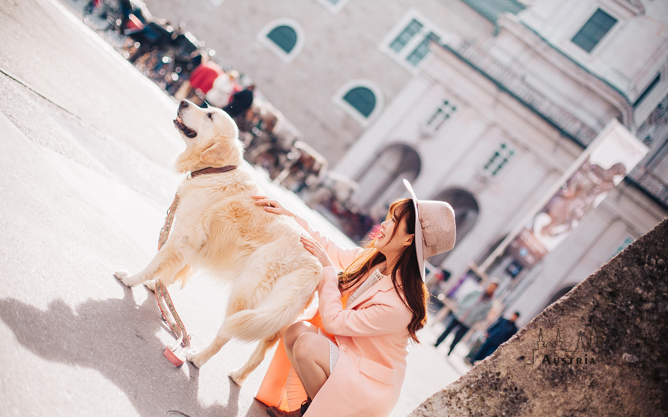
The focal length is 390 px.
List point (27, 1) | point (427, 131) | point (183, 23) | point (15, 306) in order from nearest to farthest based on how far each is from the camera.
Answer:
point (15, 306) → point (27, 1) → point (427, 131) → point (183, 23)

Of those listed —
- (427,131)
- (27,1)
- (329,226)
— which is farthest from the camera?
(427,131)

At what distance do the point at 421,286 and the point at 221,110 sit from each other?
2.08m

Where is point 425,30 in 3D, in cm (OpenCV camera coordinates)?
(534, -1046, 2297)

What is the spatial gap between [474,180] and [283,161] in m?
10.5

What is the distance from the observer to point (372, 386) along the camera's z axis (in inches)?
89.6

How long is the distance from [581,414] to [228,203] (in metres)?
2.49

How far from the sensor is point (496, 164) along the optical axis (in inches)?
739

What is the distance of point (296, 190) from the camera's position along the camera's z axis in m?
14.1

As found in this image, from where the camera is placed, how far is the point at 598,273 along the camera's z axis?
209 centimetres

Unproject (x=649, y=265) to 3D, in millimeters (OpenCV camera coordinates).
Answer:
(1644, 297, 2039)

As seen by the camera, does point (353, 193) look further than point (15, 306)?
Yes

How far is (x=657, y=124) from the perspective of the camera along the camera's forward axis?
20.1 m

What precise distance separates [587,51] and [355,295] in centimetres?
2371

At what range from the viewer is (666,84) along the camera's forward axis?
19500 millimetres

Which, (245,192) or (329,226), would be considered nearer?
(245,192)

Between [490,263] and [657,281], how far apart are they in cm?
1237

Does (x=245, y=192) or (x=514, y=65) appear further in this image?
(x=514, y=65)

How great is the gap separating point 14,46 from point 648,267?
6.42 meters

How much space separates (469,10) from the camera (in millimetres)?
22953

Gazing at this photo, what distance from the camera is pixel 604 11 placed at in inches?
803

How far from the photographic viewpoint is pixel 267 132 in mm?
12008

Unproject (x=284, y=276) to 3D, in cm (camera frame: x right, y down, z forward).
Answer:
(-33, 45, 259)
